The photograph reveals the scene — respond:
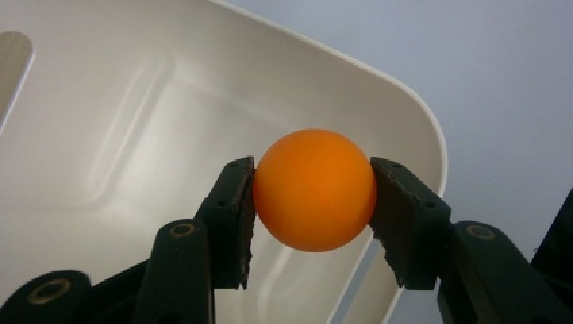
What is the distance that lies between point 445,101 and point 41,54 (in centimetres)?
31.7

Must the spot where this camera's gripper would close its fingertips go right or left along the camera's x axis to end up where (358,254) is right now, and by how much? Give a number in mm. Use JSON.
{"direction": "right", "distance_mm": 56}

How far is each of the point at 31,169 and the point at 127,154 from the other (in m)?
0.07

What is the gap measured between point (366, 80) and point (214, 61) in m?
0.18

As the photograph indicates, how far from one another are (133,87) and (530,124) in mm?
358

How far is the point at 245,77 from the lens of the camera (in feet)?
0.85

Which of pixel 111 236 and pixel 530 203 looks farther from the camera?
pixel 111 236

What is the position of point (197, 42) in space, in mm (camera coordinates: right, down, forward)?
(-78, -105, 256)

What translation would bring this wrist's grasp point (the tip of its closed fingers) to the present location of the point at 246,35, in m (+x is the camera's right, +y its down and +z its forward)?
(-0.029, -0.067, 0.025)

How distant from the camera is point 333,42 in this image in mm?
266

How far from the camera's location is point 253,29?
127mm

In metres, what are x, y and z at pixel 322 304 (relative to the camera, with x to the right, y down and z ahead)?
(0.033, 0.132, 0.271)

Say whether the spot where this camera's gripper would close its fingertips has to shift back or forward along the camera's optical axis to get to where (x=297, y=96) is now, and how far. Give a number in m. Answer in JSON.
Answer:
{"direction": "forward", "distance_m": 0.138}

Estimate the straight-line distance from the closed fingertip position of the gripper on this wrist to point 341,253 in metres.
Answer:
0.18

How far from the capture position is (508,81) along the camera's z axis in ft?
0.81

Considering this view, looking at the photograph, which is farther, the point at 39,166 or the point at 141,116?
the point at 141,116

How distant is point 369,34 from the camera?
26.2 cm

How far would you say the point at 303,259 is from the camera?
0.27 m

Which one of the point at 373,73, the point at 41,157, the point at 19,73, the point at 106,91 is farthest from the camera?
the point at 106,91

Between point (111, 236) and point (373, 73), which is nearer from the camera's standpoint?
point (373, 73)

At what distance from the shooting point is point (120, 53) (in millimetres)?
260

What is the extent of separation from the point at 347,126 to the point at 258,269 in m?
0.15

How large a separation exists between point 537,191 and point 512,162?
30 mm

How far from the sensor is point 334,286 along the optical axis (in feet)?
0.88

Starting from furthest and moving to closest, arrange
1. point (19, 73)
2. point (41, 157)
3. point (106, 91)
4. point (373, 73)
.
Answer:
point (106, 91), point (41, 157), point (19, 73), point (373, 73)

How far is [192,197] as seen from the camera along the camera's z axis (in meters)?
0.28

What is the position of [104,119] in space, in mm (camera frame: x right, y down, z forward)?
(-172, -40, 276)
